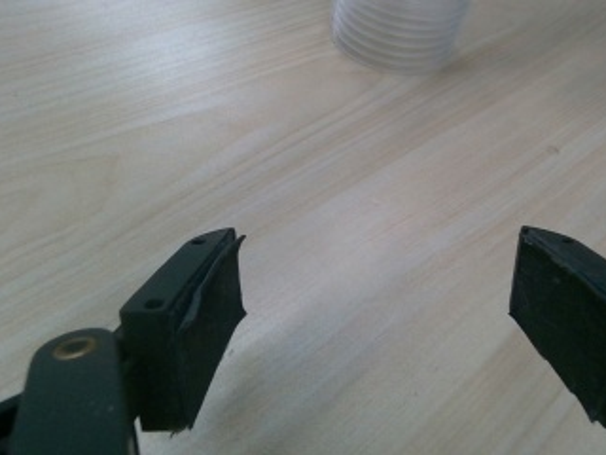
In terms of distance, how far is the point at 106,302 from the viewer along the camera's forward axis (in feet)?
0.450

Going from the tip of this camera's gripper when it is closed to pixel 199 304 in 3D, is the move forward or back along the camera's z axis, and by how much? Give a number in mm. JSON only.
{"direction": "back", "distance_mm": 32}

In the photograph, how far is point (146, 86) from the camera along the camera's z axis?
0.193 m

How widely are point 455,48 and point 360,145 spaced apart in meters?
0.105

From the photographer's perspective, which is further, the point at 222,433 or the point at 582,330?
the point at 222,433

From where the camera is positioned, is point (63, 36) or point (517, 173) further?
point (63, 36)

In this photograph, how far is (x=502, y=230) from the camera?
0.163 m

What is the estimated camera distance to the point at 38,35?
0.677 feet

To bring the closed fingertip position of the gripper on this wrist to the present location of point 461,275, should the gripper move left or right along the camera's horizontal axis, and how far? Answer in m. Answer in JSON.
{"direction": "right", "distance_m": 0.040}

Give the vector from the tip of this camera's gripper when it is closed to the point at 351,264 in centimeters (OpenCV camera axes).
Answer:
(-0.1, 0.6, 3.8)

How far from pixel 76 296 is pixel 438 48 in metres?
0.197

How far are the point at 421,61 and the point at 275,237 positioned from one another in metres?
0.129

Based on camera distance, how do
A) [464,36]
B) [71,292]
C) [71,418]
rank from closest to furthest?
[71,418] → [71,292] → [464,36]

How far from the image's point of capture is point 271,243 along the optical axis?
0.153 m

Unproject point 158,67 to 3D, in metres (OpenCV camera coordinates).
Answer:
(-0.068, -0.076, 0.201)

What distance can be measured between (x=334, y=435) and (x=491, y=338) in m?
0.063

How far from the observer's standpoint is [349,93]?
202 millimetres

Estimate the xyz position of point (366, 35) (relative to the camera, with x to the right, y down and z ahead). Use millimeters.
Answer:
(32, -96, 203)

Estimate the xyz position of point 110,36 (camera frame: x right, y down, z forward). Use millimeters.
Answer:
(-94, -94, 210)

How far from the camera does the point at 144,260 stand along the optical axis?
0.146m

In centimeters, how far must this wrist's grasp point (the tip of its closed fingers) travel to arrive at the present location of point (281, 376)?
4.8

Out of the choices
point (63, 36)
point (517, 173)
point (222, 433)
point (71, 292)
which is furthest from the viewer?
point (63, 36)

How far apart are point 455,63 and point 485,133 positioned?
0.181 ft

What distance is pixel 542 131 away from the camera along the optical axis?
19.9cm

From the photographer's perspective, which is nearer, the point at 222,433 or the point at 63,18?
the point at 222,433

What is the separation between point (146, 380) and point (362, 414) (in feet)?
0.240

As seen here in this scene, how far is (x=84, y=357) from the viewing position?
68 mm
